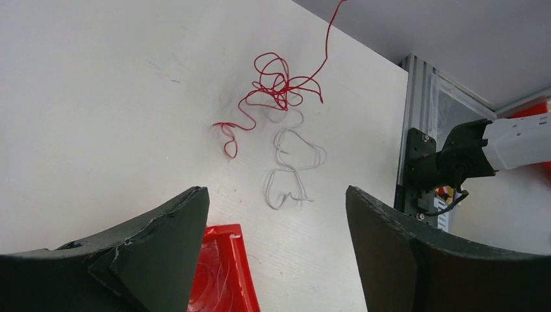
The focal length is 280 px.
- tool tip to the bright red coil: 35.3 centimetres
